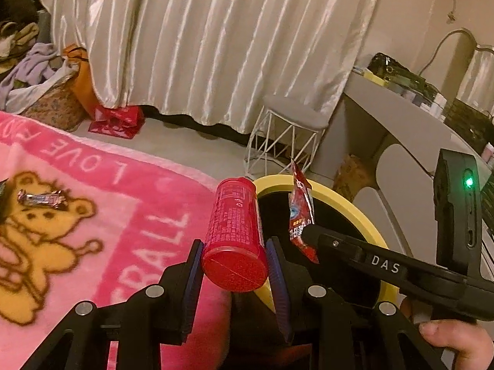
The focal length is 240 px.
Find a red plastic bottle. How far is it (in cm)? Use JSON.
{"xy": [235, 233], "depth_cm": 11.3}
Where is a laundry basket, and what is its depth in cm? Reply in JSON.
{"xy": [51, 107], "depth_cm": 97.9}
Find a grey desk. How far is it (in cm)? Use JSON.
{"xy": [406, 138], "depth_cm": 61.1}
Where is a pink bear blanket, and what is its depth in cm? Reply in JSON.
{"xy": [39, 254], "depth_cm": 18.9}
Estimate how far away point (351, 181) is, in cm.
111.5
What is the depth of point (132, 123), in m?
1.32
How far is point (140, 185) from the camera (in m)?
0.32
